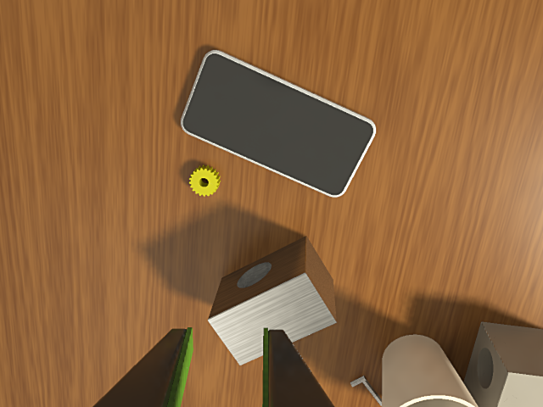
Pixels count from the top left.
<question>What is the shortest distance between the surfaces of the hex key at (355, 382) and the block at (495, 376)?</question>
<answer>0.072 m</answer>
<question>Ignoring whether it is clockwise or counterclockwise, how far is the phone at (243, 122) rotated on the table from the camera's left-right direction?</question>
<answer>24 degrees</answer>
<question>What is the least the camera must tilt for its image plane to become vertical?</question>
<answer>69 degrees</answer>
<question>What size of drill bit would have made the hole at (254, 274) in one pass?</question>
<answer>0.033 m</answer>
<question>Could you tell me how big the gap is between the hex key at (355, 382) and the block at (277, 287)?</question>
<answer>0.102 m</answer>
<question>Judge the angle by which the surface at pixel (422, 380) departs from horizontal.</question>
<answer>83 degrees</answer>
